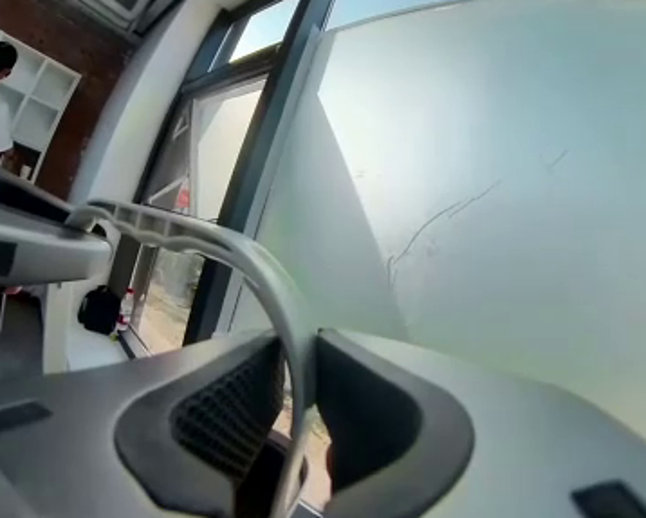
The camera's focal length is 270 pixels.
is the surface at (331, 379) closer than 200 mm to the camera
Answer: Yes.
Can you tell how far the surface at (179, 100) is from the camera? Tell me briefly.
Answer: About 1303 mm.
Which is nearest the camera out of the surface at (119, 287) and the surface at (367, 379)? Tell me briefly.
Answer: The nearer one is the surface at (367, 379).
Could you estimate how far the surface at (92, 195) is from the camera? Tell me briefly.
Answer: Depth: 1108 mm.
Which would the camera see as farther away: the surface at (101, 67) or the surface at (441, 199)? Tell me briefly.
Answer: I think the surface at (101, 67).
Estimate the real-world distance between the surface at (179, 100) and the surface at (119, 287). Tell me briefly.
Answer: It's about 1148 mm.
